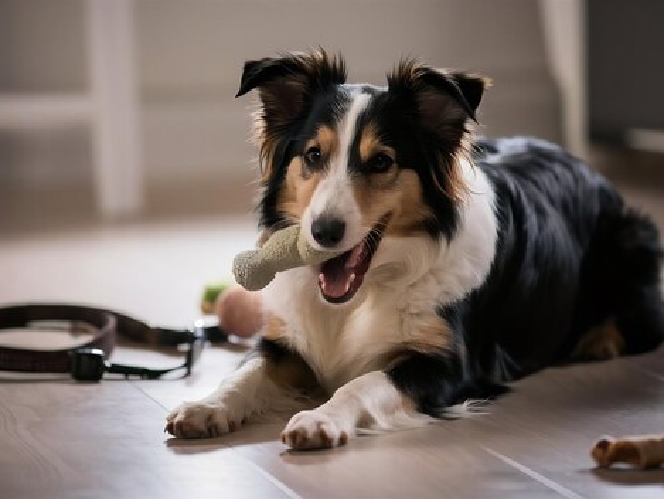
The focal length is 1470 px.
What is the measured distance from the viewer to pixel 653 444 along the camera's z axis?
240 cm

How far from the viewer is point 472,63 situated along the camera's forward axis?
20.3 feet

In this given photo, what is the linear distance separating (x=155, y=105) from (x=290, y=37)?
2.04 ft

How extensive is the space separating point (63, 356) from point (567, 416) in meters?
1.05

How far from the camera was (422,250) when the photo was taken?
278 cm

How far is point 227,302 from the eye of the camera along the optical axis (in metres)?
3.37

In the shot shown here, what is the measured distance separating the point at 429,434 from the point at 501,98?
3.71 metres

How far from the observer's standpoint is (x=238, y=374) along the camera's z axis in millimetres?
2753

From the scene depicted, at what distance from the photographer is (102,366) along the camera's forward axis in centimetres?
301

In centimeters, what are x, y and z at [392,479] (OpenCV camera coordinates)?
(10, 37, 237)

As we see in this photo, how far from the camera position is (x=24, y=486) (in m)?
2.35

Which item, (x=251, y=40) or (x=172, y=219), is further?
(x=251, y=40)

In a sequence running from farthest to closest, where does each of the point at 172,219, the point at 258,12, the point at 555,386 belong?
the point at 258,12 > the point at 172,219 > the point at 555,386

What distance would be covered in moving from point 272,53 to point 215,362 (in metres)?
2.83

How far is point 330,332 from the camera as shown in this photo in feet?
9.37

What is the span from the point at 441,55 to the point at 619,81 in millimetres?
924

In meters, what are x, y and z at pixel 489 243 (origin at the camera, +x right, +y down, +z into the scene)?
(0.31, -0.01, 2.88)

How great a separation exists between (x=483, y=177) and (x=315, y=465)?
0.79 meters

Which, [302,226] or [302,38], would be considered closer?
[302,226]

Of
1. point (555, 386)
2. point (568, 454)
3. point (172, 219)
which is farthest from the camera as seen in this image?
point (172, 219)

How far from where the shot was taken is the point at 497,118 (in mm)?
6170

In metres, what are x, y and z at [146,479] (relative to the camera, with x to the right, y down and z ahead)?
(-0.30, 0.37, 2.38)
